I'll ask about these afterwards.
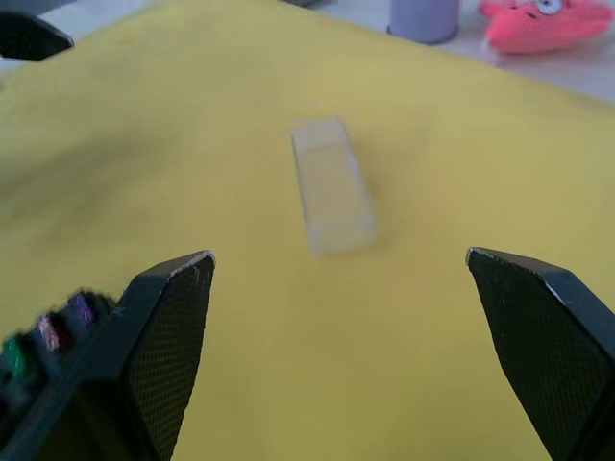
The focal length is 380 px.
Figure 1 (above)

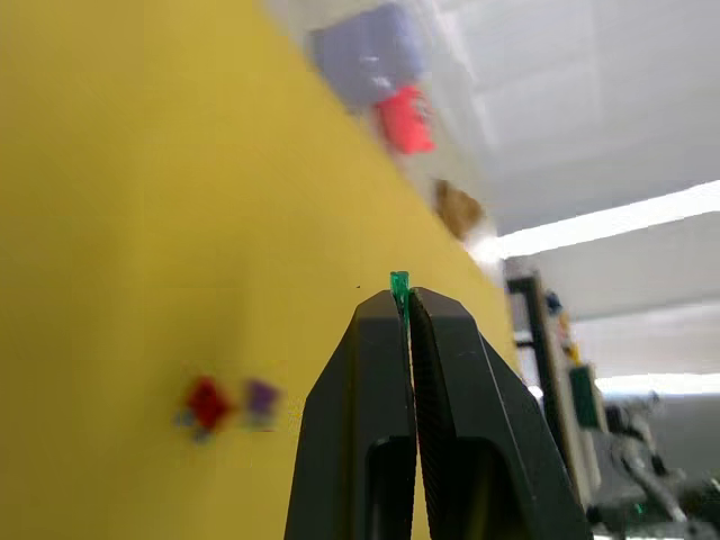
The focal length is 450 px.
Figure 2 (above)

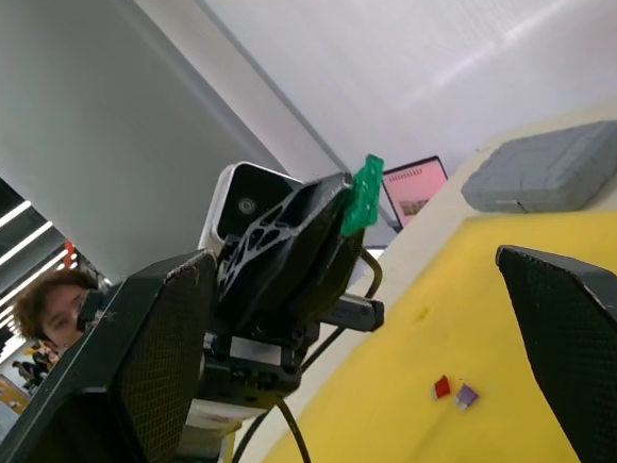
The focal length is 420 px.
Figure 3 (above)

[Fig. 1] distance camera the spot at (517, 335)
8 centimeters
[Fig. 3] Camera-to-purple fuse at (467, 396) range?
34 centimeters
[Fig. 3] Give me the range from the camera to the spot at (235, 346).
16 centimeters
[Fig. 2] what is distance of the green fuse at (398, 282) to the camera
10 centimeters
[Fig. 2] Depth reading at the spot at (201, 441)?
17 centimeters
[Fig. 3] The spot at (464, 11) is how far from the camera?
81 centimeters
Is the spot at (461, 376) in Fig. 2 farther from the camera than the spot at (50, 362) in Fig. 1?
no
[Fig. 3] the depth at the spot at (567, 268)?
8 centimeters
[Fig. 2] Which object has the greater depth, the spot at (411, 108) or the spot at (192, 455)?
the spot at (411, 108)
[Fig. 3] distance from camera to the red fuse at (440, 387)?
37 centimeters
